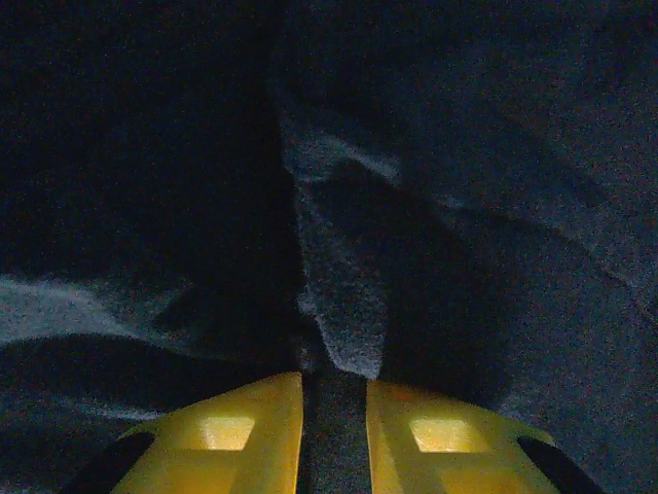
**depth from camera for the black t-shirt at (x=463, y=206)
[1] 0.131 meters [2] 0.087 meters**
2

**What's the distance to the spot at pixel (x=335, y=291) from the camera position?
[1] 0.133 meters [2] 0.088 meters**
2

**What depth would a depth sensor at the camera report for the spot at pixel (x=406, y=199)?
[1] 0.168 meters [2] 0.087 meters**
2

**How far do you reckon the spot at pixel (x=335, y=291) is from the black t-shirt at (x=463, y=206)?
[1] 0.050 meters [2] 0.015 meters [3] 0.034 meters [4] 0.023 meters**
3

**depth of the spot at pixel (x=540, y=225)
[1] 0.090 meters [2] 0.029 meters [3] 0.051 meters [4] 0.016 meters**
1

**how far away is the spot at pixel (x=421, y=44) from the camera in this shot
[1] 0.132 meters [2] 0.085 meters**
2

